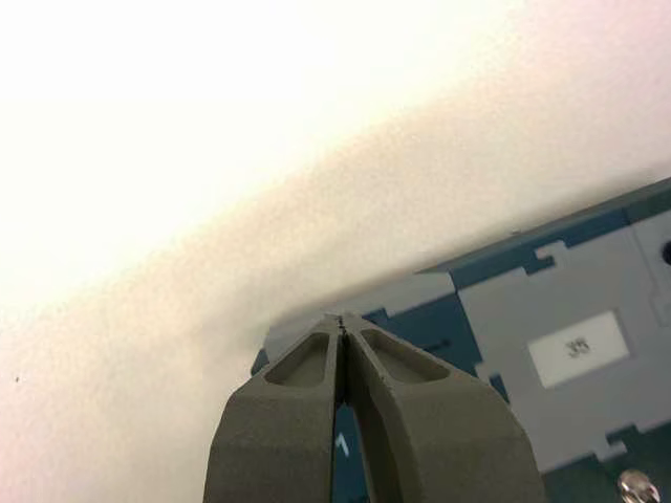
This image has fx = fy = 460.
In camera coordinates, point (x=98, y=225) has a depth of 29.8 centimeters.
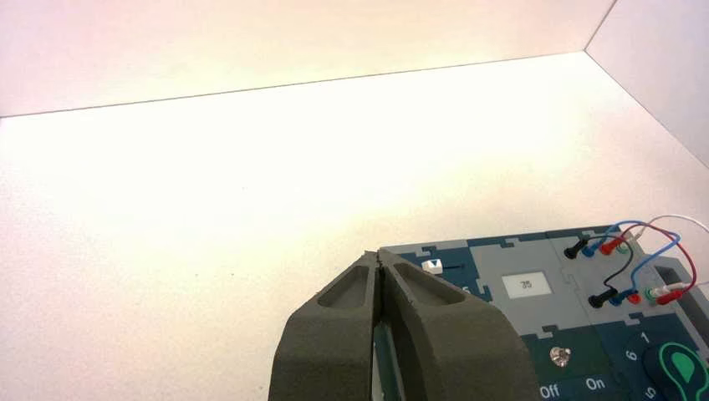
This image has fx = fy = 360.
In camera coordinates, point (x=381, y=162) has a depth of 57.3 centimeters.
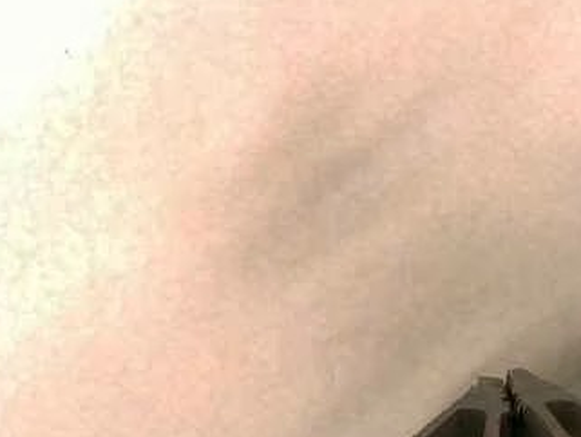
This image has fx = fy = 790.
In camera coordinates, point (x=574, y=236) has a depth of 18.9 centimeters.
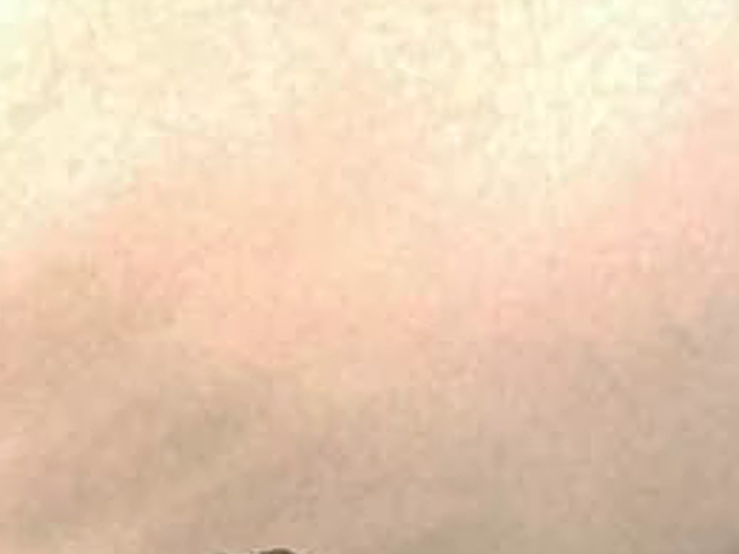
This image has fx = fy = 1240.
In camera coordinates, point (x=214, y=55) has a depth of 22.1 centimeters.
